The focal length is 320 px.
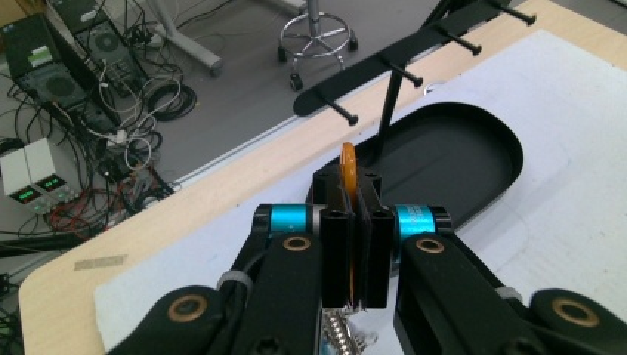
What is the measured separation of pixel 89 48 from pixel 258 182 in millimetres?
1277

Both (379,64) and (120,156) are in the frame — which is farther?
(120,156)

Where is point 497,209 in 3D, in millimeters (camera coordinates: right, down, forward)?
(223, 39, 387)

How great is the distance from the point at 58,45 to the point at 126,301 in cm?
129.8

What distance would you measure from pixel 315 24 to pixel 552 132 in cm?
114.1

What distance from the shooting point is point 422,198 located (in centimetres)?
40.0

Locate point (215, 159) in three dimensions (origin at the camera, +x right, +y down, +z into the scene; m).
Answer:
(-0.389, -0.073, 1.268)

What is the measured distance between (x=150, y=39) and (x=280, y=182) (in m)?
1.65

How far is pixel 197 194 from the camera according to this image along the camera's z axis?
0.45 meters

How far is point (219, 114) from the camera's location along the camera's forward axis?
54.72 inches

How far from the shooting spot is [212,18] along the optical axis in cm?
178.4

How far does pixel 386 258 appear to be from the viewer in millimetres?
82

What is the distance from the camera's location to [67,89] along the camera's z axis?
1.19m

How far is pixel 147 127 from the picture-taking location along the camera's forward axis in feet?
4.53

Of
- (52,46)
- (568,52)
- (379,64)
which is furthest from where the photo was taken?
(52,46)

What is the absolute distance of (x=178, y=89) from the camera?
1.48m

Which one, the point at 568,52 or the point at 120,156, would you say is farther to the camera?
the point at 120,156

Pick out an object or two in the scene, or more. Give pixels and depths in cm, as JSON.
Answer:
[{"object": "peg", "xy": [337, 108], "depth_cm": 24.0}]
